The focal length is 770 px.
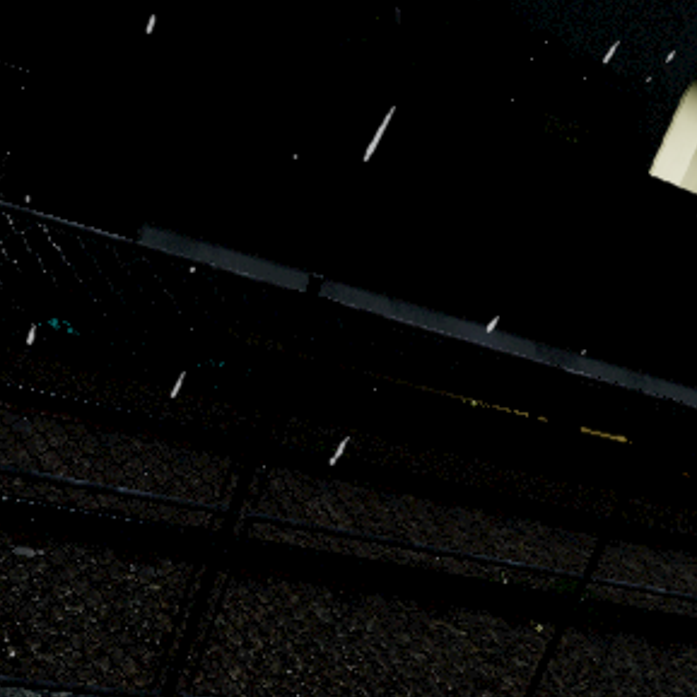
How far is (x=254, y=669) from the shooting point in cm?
419

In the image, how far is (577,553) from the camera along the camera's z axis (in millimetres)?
8310

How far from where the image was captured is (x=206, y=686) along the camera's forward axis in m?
3.90

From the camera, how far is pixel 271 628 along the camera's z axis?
4564 millimetres

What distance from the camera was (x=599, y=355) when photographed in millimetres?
11333

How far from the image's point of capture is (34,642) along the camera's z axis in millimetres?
3592

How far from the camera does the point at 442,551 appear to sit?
399 cm

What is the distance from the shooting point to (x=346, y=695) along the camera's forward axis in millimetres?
4351
